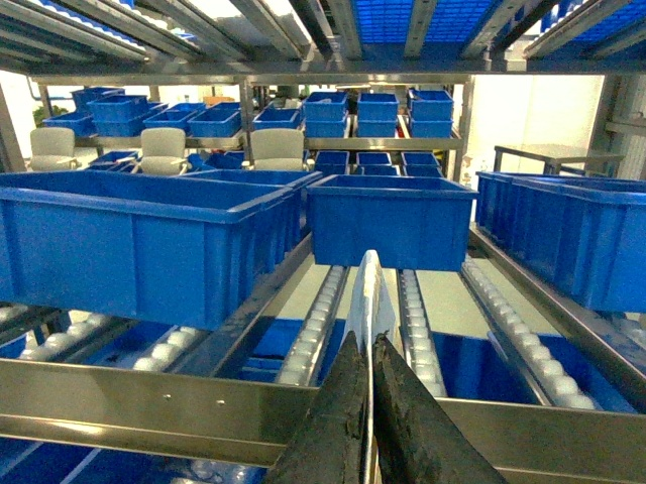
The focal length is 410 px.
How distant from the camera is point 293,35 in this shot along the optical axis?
958mm

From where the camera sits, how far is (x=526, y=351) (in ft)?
1.756

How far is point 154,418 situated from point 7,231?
35.2cm

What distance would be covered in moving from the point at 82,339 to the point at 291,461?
1.931 feet

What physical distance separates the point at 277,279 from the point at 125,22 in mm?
622

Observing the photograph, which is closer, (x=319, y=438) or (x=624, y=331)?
(x=319, y=438)

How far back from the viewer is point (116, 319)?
60.3cm

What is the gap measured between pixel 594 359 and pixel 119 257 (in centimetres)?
62.9

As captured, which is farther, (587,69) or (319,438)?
(587,69)

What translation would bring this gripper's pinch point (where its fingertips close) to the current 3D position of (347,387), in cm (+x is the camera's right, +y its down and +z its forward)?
(-0.6, 0.3, -2.6)

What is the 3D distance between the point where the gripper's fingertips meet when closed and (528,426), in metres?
0.344

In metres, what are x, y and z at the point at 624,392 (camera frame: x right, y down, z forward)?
(0.329, 0.161, 0.454)

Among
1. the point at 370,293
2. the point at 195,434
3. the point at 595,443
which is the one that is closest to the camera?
the point at 370,293

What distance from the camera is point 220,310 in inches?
21.40

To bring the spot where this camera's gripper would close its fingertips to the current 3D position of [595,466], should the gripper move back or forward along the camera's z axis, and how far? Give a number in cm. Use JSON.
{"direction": "forward", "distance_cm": 25.9}

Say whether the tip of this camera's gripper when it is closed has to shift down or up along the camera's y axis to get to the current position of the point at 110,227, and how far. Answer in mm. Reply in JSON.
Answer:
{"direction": "up", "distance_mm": 52}

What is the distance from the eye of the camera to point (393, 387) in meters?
0.077

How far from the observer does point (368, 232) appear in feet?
2.747

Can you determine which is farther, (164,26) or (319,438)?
(164,26)

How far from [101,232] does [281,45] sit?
0.658 meters

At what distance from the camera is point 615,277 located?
564 mm

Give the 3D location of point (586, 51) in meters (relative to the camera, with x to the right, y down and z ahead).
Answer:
(0.634, -0.492, 1.001)

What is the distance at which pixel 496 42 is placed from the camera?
100.6 centimetres

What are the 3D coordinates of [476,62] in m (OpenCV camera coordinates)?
(0.376, -0.485, 1.041)

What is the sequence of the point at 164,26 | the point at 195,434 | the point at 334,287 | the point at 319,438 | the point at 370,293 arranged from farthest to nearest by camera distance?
the point at 164,26
the point at 334,287
the point at 195,434
the point at 370,293
the point at 319,438

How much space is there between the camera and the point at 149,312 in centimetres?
55.7

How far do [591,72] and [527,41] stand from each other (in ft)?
0.680
